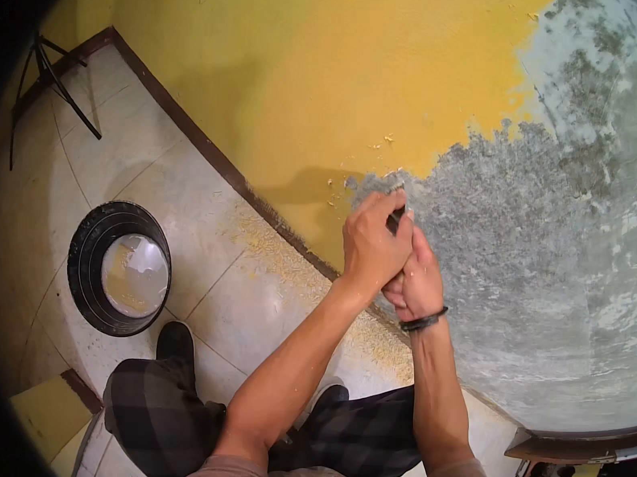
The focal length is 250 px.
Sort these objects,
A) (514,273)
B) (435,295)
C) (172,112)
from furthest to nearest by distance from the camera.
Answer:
(172,112) → (514,273) → (435,295)

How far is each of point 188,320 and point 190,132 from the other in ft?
1.795

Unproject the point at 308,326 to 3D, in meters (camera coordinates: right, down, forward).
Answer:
(-0.013, 0.100, 0.271)

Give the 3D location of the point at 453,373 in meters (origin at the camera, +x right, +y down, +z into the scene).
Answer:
(0.172, 0.182, 0.256)

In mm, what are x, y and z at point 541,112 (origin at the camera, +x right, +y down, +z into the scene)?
(210, -127, 142)

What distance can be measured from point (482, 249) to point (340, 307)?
0.236 meters

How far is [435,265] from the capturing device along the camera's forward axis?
0.290 m

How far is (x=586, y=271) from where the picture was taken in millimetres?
191

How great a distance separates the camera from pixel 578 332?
0.250 m

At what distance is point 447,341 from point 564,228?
8.49 inches

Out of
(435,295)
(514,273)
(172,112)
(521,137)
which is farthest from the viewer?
(172,112)

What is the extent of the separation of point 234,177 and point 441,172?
1.775 feet

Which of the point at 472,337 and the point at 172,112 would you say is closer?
the point at 472,337

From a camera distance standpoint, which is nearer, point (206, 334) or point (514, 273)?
point (514, 273)

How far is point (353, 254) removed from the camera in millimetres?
285

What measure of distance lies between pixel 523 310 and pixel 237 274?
67.4cm

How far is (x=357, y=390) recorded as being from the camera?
0.680m

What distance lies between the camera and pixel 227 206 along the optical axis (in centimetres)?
66.4

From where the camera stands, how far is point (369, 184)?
372 mm

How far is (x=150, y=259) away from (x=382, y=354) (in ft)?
4.682

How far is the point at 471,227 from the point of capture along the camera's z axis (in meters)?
0.302

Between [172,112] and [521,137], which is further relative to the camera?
[172,112]

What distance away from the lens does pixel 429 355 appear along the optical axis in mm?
271
